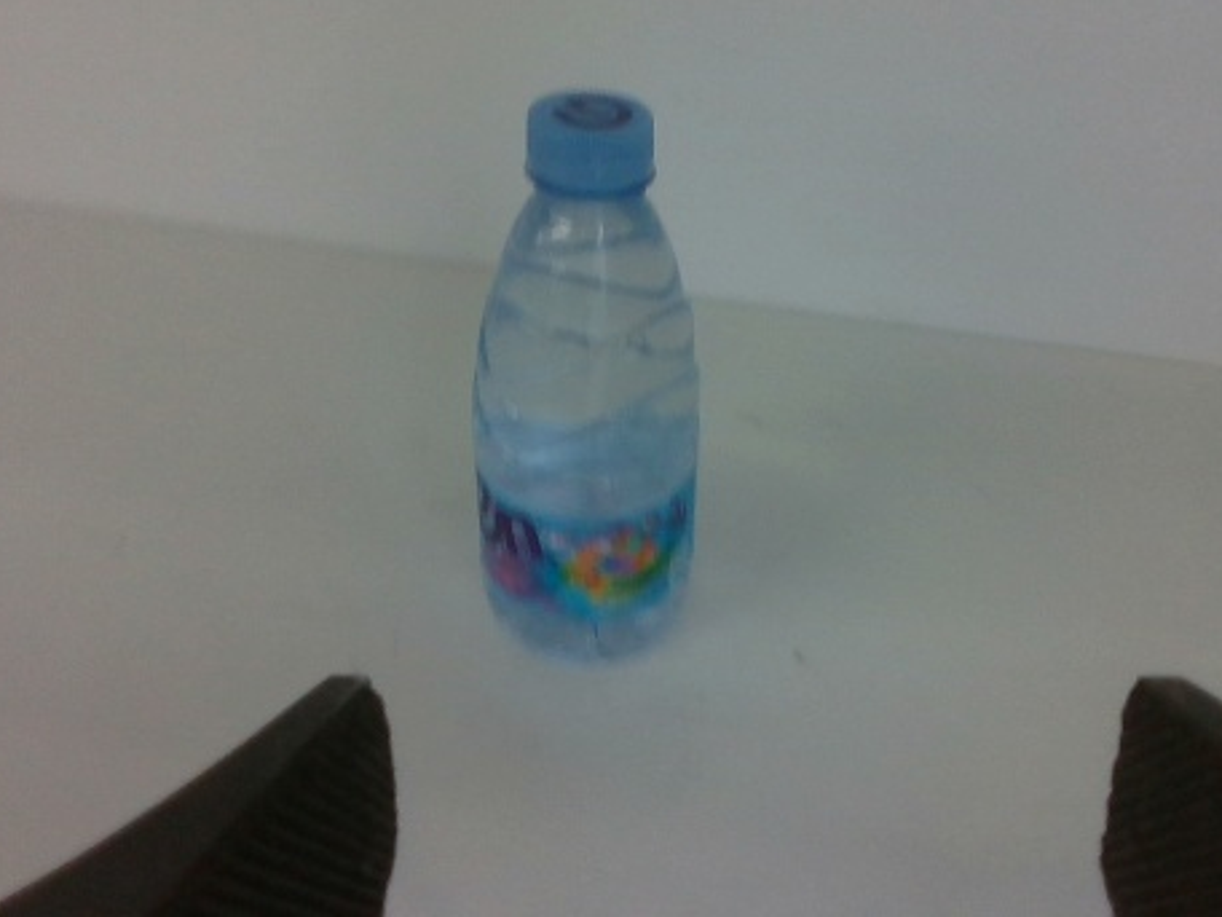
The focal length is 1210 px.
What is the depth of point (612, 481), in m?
0.335
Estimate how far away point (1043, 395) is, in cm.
53.8
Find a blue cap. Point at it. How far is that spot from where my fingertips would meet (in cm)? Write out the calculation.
Where the fingertips would meet: at (760, 758), depth ≈ 11.9 cm
Blue cap: at (590, 127), depth ≈ 30.1 cm
Forward = object depth - fingertip depth = 30.1 - 11.9 = 18.2 cm
Right of the fingertips ≈ -3.2 cm
Down from the fingertips ≈ -10.8 cm
Distance = sqrt(forward^2 + right^2 + down^2) = sqrt(18.2^2 + (-3.2)^2 + (-10.8)^2) = 21.4 cm
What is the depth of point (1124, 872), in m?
0.115
